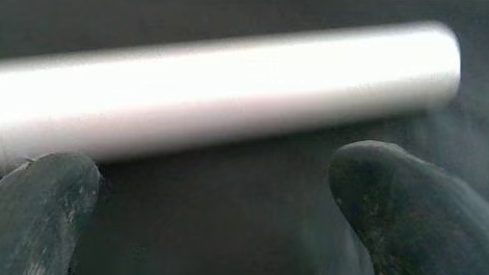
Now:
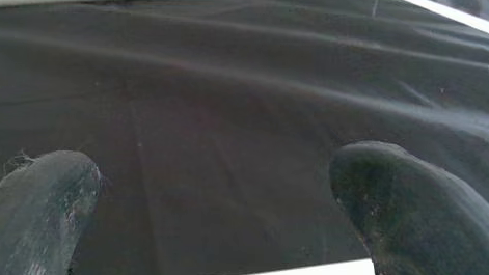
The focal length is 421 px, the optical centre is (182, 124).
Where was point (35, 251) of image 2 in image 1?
on the gripper
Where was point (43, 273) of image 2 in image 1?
on the gripper
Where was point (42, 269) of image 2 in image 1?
on the gripper
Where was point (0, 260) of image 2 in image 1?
on the gripper
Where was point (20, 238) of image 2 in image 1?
on the gripper
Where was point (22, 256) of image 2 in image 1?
on the gripper
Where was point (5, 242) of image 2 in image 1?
on the gripper
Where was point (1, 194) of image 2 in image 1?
on the gripper
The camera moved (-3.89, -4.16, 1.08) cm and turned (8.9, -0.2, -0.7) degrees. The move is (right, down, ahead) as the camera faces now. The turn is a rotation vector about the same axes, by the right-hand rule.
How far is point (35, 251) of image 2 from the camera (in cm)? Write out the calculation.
Same point in image 1: it moves with the camera, so can't triangulate
Depth by eye ≈ 6.7 cm
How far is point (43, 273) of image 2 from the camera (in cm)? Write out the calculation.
Same point in image 1: it moves with the camera, so can't triangulate
Depth by eye ≈ 7.0 cm
